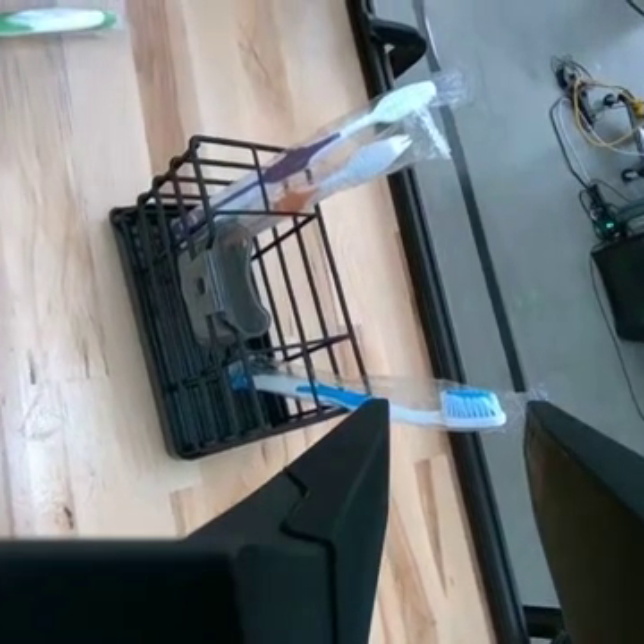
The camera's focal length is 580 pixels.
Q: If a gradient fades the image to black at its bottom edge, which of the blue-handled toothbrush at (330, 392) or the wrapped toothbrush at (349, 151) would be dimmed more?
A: the blue-handled toothbrush
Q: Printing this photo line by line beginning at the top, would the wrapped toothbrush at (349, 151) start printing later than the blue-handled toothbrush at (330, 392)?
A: no
